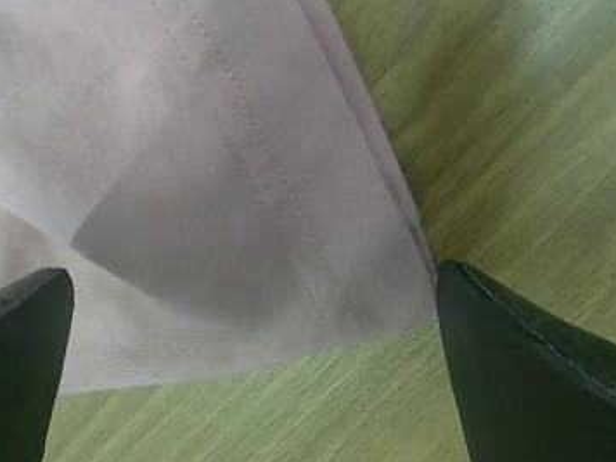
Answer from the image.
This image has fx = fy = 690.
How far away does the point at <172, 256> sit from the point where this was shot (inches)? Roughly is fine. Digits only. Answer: 6
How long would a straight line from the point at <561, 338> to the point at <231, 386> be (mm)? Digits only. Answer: 100
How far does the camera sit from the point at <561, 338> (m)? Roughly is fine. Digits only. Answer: 0.10
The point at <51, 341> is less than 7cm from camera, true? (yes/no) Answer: no
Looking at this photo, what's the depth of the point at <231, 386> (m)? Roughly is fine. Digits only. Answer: 0.18
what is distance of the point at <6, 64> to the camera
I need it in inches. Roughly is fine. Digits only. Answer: 6
